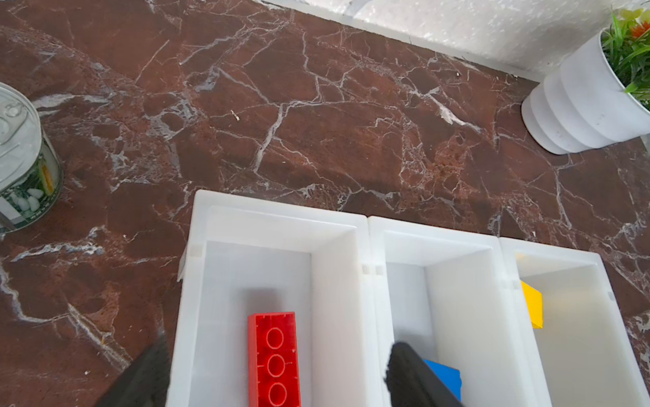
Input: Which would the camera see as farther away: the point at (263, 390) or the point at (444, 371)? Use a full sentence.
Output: Comparing the point at (444, 371) and the point at (263, 390), the more distant object is the point at (444, 371).
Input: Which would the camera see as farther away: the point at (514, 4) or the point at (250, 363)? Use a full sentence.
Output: Comparing the point at (250, 363) and the point at (514, 4), the more distant object is the point at (514, 4).
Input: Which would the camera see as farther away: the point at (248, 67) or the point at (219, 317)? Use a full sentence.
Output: Comparing the point at (219, 317) and the point at (248, 67), the more distant object is the point at (248, 67).
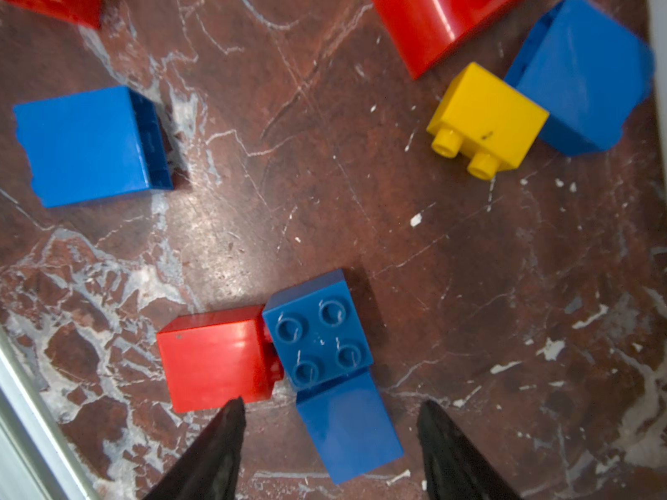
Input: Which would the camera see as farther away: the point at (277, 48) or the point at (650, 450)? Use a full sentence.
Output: Comparing the point at (650, 450) and the point at (277, 48), the more distant object is the point at (650, 450).
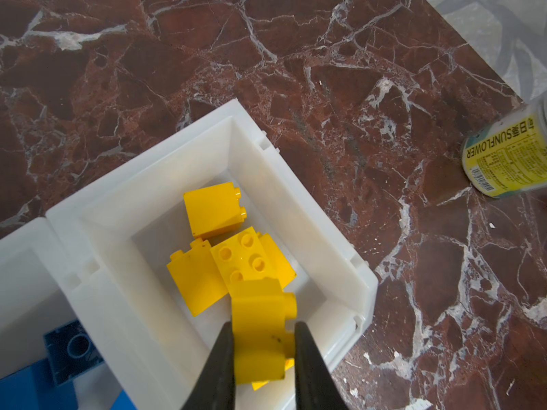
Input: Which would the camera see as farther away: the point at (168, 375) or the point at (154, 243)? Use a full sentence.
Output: Comparing the point at (154, 243) and the point at (168, 375), the more distant object is the point at (154, 243).
